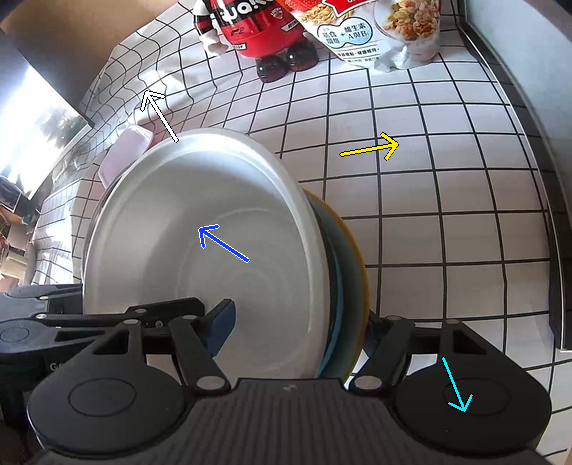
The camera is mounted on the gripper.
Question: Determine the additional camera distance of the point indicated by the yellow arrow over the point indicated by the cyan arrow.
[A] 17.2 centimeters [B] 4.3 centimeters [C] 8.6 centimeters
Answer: [A] 17.2 centimeters

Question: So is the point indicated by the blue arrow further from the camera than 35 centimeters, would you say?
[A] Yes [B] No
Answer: [B] No

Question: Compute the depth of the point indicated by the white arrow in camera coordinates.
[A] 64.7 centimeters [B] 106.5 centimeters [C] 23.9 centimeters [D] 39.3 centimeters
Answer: [D] 39.3 centimeters

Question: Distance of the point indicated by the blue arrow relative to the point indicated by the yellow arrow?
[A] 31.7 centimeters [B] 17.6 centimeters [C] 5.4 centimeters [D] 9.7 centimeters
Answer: [B] 17.6 centimeters

